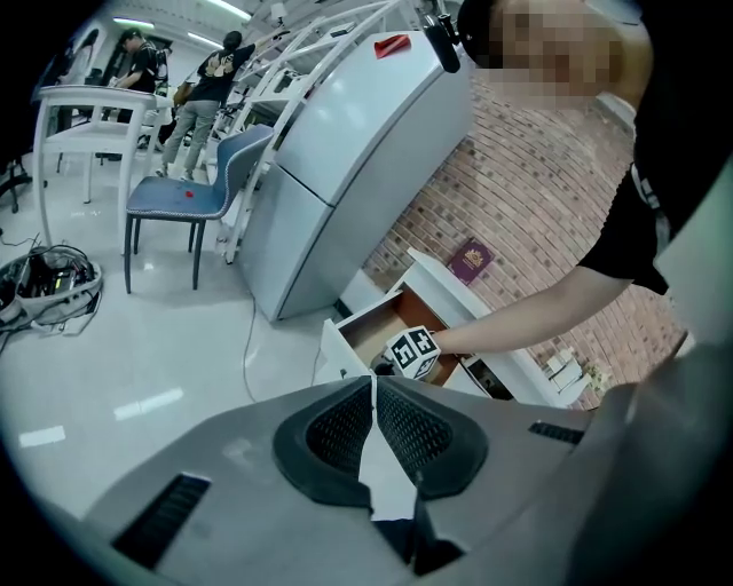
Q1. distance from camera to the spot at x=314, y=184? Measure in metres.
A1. Its depth is about 0.553 metres.

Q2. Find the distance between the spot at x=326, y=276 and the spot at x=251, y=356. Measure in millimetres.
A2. 533 millimetres

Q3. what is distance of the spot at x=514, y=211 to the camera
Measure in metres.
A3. Roughly 0.710 metres from the viewpoint.

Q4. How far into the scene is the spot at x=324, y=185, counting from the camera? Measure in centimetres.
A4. Maybe 53.3 centimetres.

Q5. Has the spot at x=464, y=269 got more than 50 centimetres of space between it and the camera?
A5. yes

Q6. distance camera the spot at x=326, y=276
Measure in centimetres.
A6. Looks like 90.2 centimetres.

